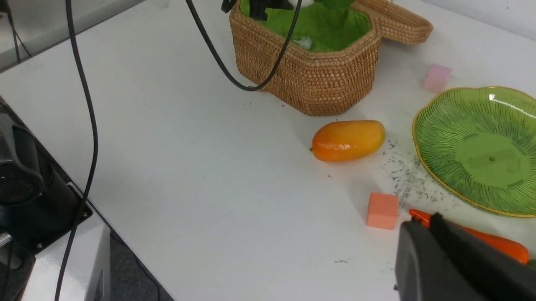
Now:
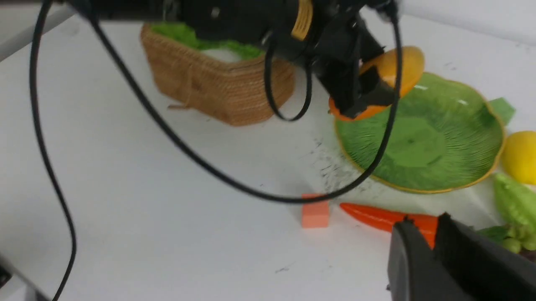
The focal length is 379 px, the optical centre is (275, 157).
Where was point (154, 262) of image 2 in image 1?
[217, 231]
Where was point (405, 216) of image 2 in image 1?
[476, 234]
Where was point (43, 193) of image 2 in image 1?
[123, 150]
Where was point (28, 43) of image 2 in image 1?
[123, 10]
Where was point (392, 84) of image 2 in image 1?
moved
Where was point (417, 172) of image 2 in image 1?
[495, 192]
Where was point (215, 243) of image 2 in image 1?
[277, 224]
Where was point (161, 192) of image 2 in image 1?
[231, 167]
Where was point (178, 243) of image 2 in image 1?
[241, 218]
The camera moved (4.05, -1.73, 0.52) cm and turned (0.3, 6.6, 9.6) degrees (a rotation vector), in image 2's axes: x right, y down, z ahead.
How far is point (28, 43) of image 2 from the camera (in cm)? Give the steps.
In image 1: (123, 10)
Lens distortion: small
With the camera's turn undone = (123, 10) rotated by (-0.3, -6.6, -9.6) degrees = (46, 36)
Disparity in x = 46 − 28 = 18 px
Pixels from centre = 46 − 275 = -229 px
Depth = (focal length × move right − pixels from centre × move ahead) ÷ disparity = (379 × 4.05 − (-229) × 0.52) ÷ 18 = (1534.95 − (-119.08)) ÷ 18 = 1654.03 ÷ 18 = 91.9 cm
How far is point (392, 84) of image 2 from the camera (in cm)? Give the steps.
In image 1: it moved, so can't triangulate
Depth by eye ≈ 40.5 cm
